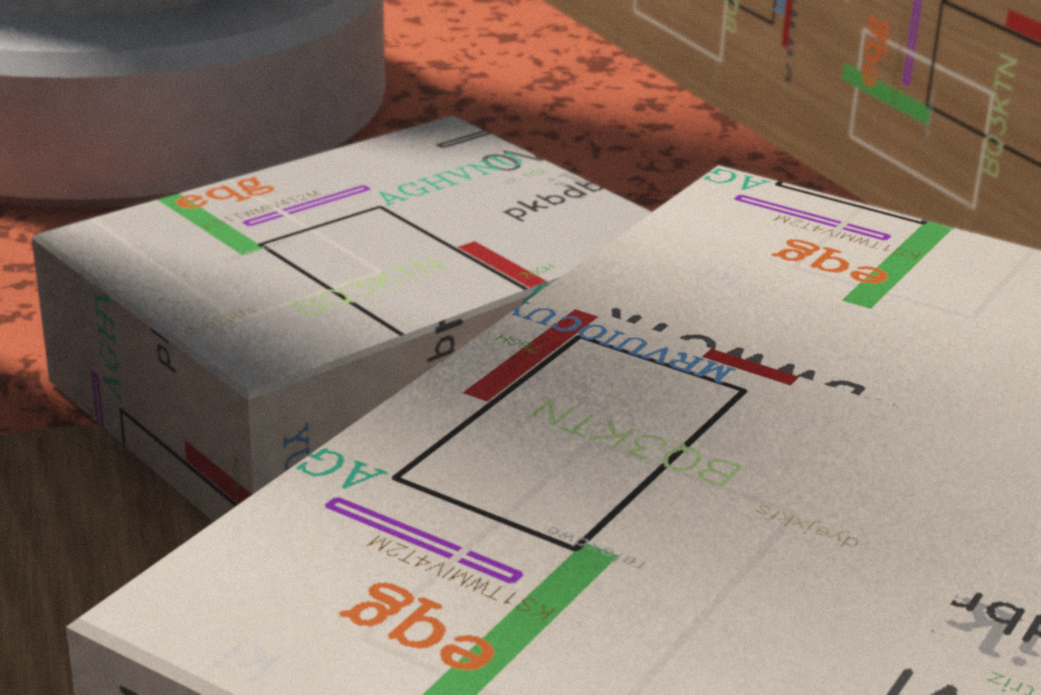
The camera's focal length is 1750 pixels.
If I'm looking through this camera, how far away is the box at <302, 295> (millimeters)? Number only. 277
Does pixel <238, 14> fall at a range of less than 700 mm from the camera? Yep
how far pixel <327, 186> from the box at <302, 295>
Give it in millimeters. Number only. 42
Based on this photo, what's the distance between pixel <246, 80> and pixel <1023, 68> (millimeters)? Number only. 366
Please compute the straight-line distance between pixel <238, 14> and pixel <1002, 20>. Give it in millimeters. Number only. 359
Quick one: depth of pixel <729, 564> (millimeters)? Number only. 157
